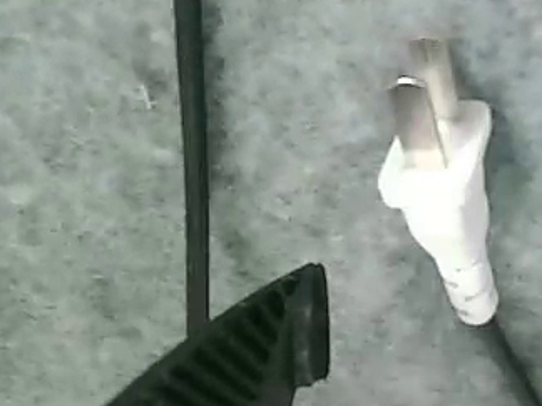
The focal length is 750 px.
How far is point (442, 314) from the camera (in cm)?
15.0
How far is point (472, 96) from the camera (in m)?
0.129
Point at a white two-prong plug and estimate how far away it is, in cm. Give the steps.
Pixel: (437, 187)
Endpoints: (432, 38), (439, 271)
Apparent size = sqrt((439 - 432)**2 + (271 - 38)**2) = 233 px
True size ~ 4.2 cm
Depth = focal length * true size / apparent size = 750 * 4.2 / 233 = 13.5 cm
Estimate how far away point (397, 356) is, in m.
0.157
